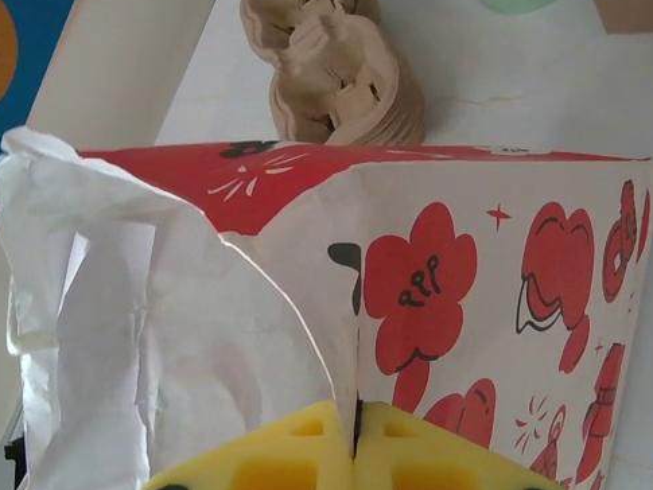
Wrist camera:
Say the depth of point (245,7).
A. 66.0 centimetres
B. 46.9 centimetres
B.
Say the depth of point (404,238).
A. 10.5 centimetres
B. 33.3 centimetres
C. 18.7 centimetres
A.
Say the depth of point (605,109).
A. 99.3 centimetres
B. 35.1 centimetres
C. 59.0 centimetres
B.
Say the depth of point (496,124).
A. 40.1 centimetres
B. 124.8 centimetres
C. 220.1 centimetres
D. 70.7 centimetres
A.
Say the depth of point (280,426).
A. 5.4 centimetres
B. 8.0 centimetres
B.
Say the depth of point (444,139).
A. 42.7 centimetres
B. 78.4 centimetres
A.
